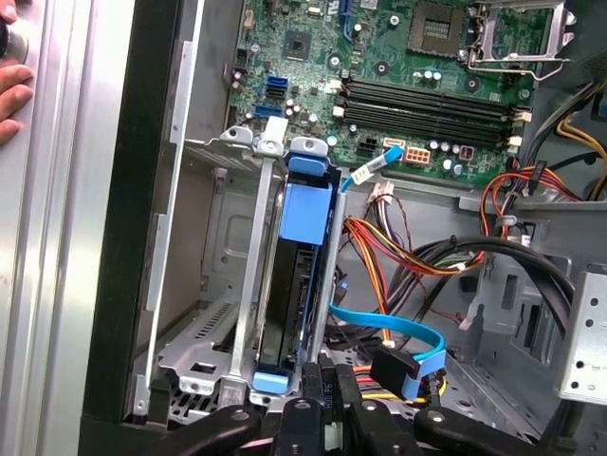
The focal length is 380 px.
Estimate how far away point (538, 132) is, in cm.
30.8
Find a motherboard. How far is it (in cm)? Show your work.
Position in the image: (370, 76)
Edge pixels: (235, 59), (530, 102)
Apparent size = sqrt((530 - 235)**2 + (102 - 59)**2) = 298 px
Physical size ~ 24.5 cm
Distance = focal length * physical size / apparent size = 380 * 24.5 / 298 = 31.2 cm
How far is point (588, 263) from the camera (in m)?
0.216
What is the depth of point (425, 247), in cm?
28.6
